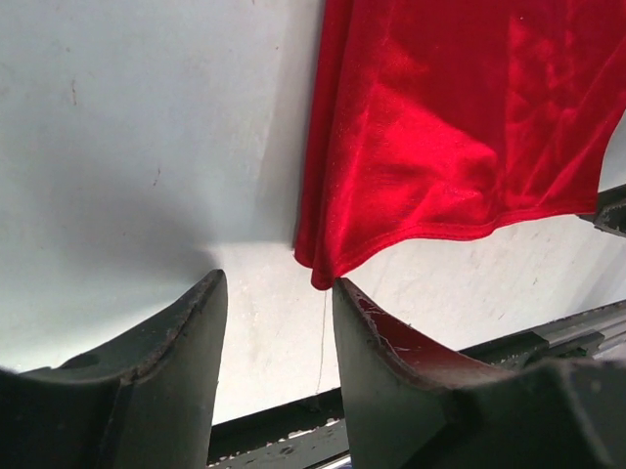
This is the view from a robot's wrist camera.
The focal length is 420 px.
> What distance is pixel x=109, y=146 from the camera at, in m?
0.105 meters
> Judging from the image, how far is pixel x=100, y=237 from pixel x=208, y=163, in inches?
1.5 inches
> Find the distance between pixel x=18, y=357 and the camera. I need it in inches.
4.6 inches
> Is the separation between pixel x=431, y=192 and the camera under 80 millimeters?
no
